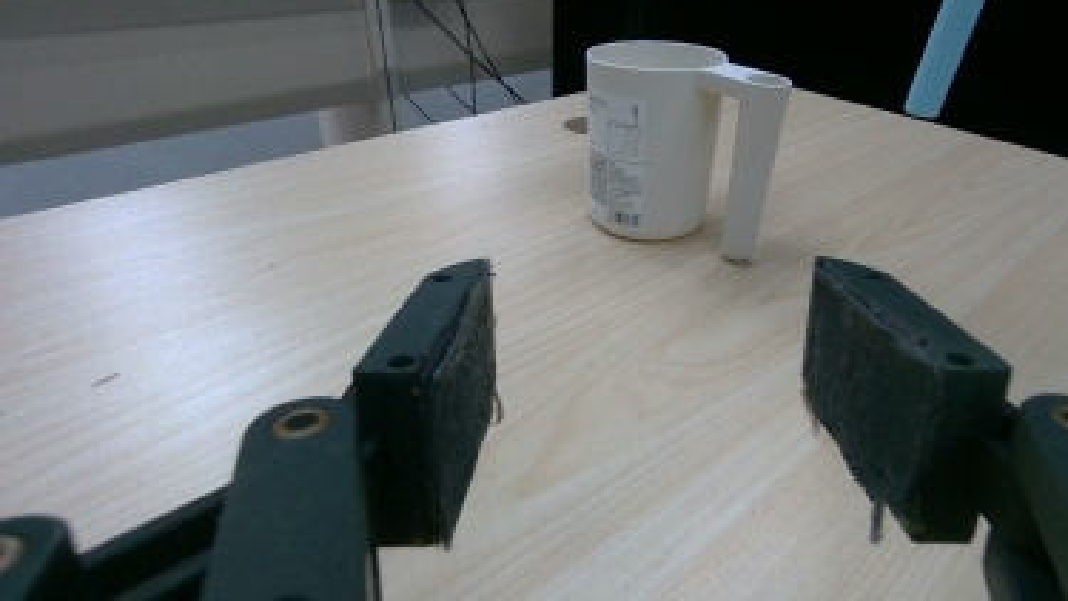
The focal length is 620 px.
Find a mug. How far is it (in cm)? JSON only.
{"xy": [659, 81], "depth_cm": 30.2}
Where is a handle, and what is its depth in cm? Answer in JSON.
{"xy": [730, 81], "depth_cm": 29.1}
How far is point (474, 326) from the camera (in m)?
0.090
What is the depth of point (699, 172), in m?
0.336
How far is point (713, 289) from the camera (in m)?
0.314
